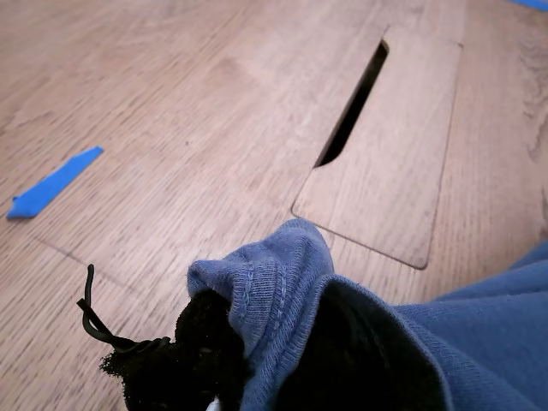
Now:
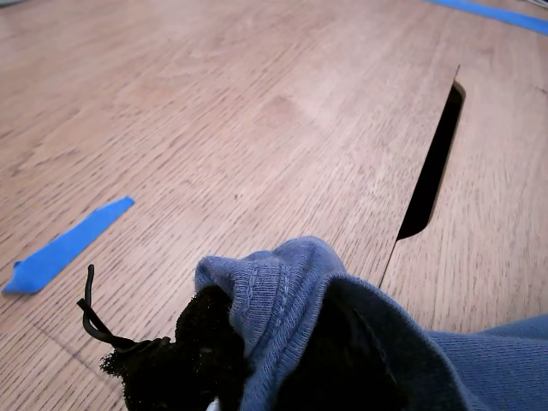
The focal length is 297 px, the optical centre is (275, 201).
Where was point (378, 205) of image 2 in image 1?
[301, 144]
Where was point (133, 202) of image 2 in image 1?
[102, 150]
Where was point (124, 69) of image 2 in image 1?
[85, 40]
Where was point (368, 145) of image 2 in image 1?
[299, 98]
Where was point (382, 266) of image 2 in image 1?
[298, 187]
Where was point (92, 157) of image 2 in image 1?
[64, 117]
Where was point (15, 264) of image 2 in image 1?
[13, 198]
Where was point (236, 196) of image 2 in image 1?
[187, 143]
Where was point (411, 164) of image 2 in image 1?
[332, 112]
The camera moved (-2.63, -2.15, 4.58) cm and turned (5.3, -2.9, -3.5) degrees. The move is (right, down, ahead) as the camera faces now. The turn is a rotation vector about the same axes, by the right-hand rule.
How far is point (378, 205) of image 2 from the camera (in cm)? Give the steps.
Same point in image 1: (301, 144)
Lens distortion: small
With the camera's turn undone = (301, 144) rotated by (-5.3, 2.9, 3.5) degrees = (318, 174)
Parallax in x = 318 - 378 = -60 px
Pixels from centre = 318 - 275 = 43 px
Depth = (focal length × move right - pixels from centre × move ahead) / parallax = (297 × (-2.63) - 43 × 4.58) / (-60) = (-781.11 - 196.94) / (-60) = -978.05 / (-60) = 16.3 cm
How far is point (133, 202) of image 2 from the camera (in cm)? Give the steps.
Same point in image 1: (102, 150)
Lens distortion: small
With the camera's turn undone = (102, 150) rotated by (-5.3, 2.9, 3.5) degrees = (126, 169)
Parallax in y = 169 - 202 = -33 px
Pixels from centre = 169 - 201 = -32 px
Depth = (focal length × move down - pixels from centre × move ahead) / parallax = (297 × (-2.15) - (-32) × 4.58) / (-33) = (-638.55 - (-146.56)) / (-33) = -491.99 / (-33) = 14.9 cm
